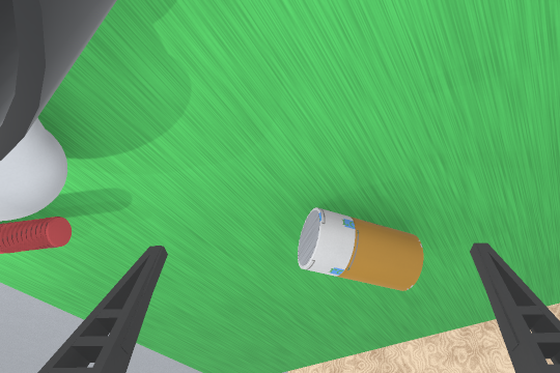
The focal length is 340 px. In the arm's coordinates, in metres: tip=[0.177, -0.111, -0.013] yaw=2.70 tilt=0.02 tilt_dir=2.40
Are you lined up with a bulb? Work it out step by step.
Bulb: at (25, 177)
Going straight down, the gripper lands at: (314, 153)
Gap right in the image ≈ -0.109 m
Gap up in the image ≈ 0.017 m (measured parallel to the ground, though from here the point appears below the landing spot)
Image right, in the arm's axes = (cos(yaw), sin(yaw)) = (cos(2.70), sin(2.70)) = (-0.904, 0.427)
Image up, in the arm's axes = (-sin(yaw), cos(yaw)) = (-0.427, -0.904)
Move = gap right * image right + gap up * image up = -0.109 * (-0.904, 0.427) + 0.017 * (-0.427, -0.904) = (0.091, -0.062) m
Goal = tip + move = (0.177, -0.111) + (0.091, -0.062) = (0.268, -0.173) m
Distance to move = sqrt(0.091^2 + (-0.062)^2) = 0.110 m
Lined up (within 0.02 m)? 0.110 >= 0.02, so no
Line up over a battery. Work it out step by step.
Battery: at (359, 251)
Going straight down, the gripper lands at: (314, 153)
Gap right in the image ≈ 0.021 m
Gap up in the image ≈ -0.041 m
Image right, in the arm's axes = (cos(yaw), sin(yaw)) = (cos(2.70), sin(2.70)) = (-0.904, 0.427)
Image up, in the arm's axes = (-sin(yaw), cos(yaw)) = (-0.427, -0.904)
Move = gap right * image right + gap up * image up = 0.021 * (-0.904, 0.427) + (-0.041) * (-0.427, -0.904) = (-0.001, 0.046) m
Goal = tip + move = (0.177, -0.111) + (-0.001, 0.046) = (0.176, -0.065) m
Distance to move = sqrt((-0.001)^2 + 0.046^2) = 0.046 m
Lined up already (within 0.02 m)? 0.046 >= 0.02, so no
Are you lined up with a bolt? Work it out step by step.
Bolt: at (25, 236)
Going straight down, the gripper lands at: (314, 153)
Gap right in the image ≈ -0.144 m
Gap up in the image ≈ -0.032 m
Image right, in the arm's axes = (cos(yaw), sin(yaw)) = (cos(2.70), sin(2.70)) = (-0.904, 0.427)
Image up, in the arm's axes = (-sin(yaw), cos(yaw)) = (-0.427, -0.904)
Move = gap right * image right + gap up * image up = -0.144 * (-0.904, 0.427) + (-0.032) * (-0.427, -0.904) = (0.144, -0.033) m
Goal = tip + move = (0.177, -0.111) + (0.144, -0.033) = (0.321, -0.144) m
Distance to move = sqrt(0.144^2 + (-0.033)^2) = 0.148 m
Lined up (within 0.02 m)? 0.148 >= 0.02, so no
